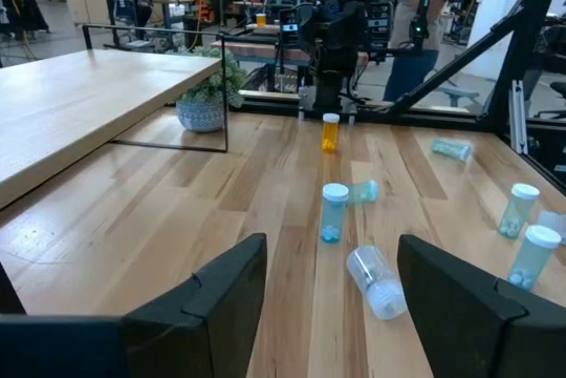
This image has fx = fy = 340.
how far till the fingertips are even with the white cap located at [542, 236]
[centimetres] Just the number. 17.4
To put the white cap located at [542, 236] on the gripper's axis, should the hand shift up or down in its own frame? down
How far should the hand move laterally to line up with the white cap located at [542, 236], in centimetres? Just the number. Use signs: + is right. 19.9
